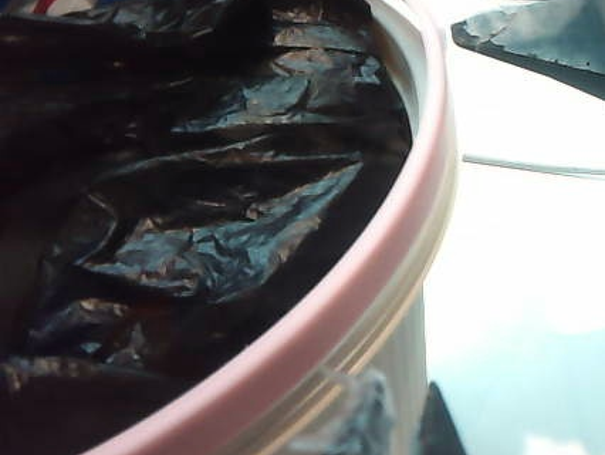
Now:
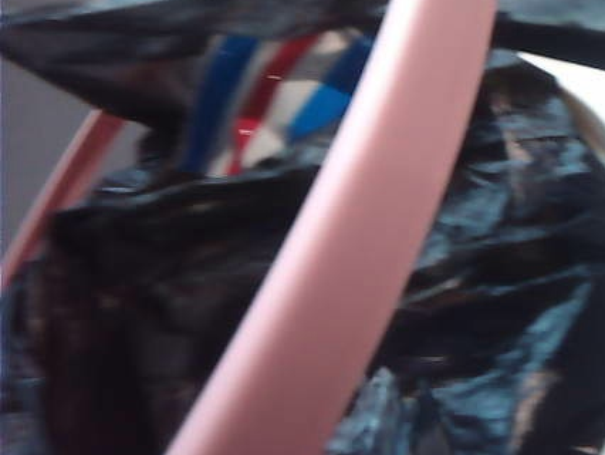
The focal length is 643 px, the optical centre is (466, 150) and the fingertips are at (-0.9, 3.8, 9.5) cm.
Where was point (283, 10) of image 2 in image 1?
out of view
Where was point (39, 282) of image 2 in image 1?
out of view
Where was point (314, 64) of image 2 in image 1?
out of view
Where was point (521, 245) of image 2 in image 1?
[310, 127]
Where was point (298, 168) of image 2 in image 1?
[116, 25]
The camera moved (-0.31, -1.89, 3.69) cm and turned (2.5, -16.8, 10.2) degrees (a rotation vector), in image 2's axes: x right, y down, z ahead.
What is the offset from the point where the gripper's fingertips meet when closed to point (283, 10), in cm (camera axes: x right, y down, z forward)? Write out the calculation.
Same point in image 1: out of view, so can't triangulate
Estimated depth ≈ 19.0 cm
Right of the camera = (x − centre x) × depth ÷ focal length = (283 − 466) × 19.0 ÷ 643 = -5.4 cm
Down from the camera = (y − centre y) × depth ÷ focal length = (10 − 150) × 19.0 ÷ 643 = -4.1 cm
Offset = (right, down, depth) − fingertips = (-5.4, -4.1, 19.0) − (-0.9, 3.8, 9.5) = (-4.5, -7.9, 9.5) cm
Between the fingers? no
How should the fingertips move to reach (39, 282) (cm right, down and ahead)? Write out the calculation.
Same point in image 1: out of view, so can't triangulate
Estimated depth ≈ 23.9 cm
Right of the camera = (x − centre x) × depth ÷ focal length = (39 − 466) × 23.9 ÷ 643 = -15.9 cm
Down from the camera = (y − centre y) × depth ÷ focal length = (282 − 150) × 23.9 ÷ 643 = 4.9 cm
Offset = (right, down, depth) − fingertips = (-15.9, 4.9, 23.9) − (-0.9, 3.8, 9.5) = (-15.0, 1.1, 14.4) cm
Between the fingers? no
